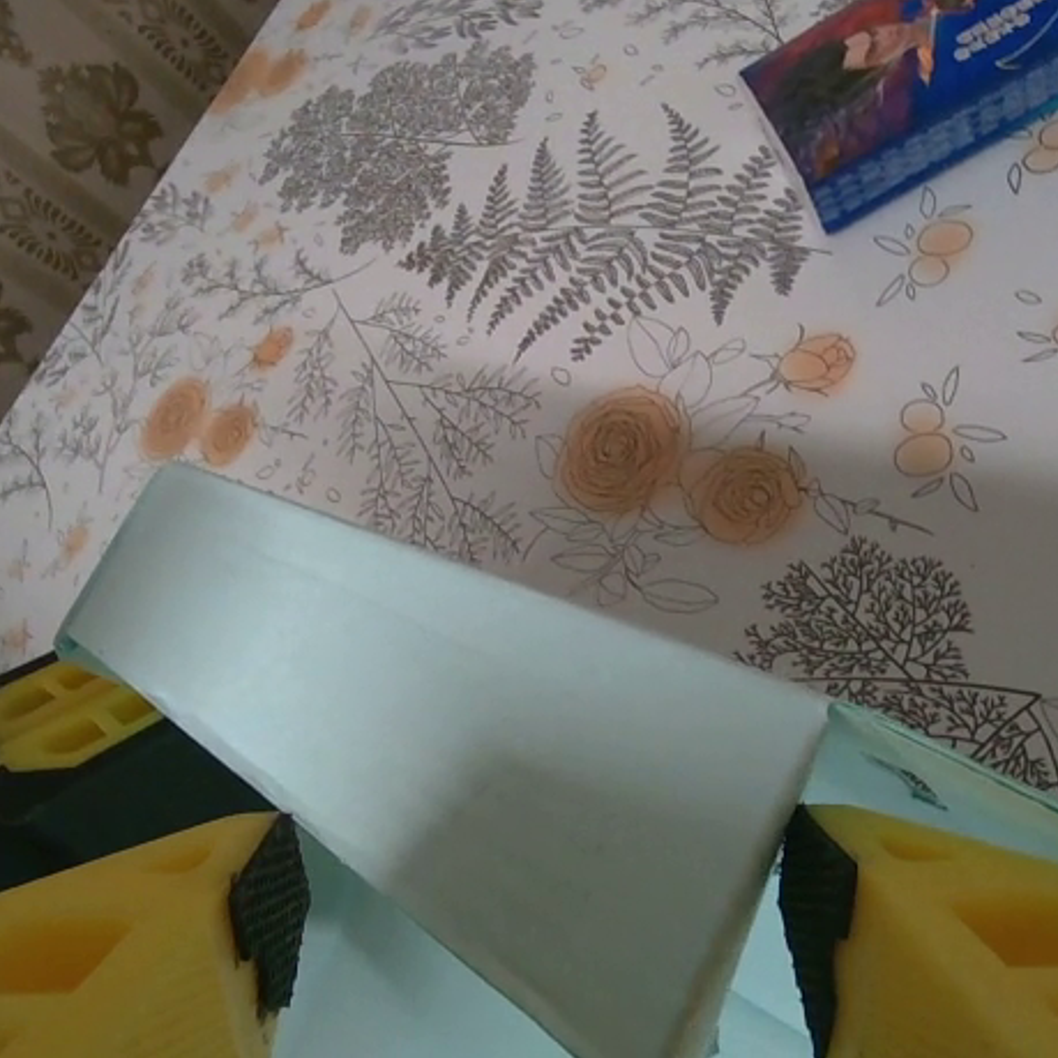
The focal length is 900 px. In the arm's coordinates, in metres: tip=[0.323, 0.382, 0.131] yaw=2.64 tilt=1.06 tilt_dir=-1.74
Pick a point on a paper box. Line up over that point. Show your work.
Paper box: at (542, 796)
Where the gripper would land: (543, 851)
Error right in the image ~ 0.001 m
Error up in the image ~ 0.005 m
Image right, in the arm's axes = (cos(yaw), sin(yaw)) = (cos(2.64), sin(2.64)) = (-0.877, 0.481)
Image up, in the arm's axes = (-sin(yaw), cos(yaw)) = (-0.481, -0.877)
Move = error right * image right + error up * image up = 0.001 * (-0.877, 0.481) + 0.005 * (-0.481, -0.877) = (-0.003, -0.004) m
Goal = tip + move = (0.323, 0.382) + (-0.003, -0.004) = (0.320, 0.378) m
Distance to move = sqrt((-0.003)**2 + (-0.004)**2) = 0.005 m
Lined up already (within 0.02 m)? 0.005 < 0.02, so yes
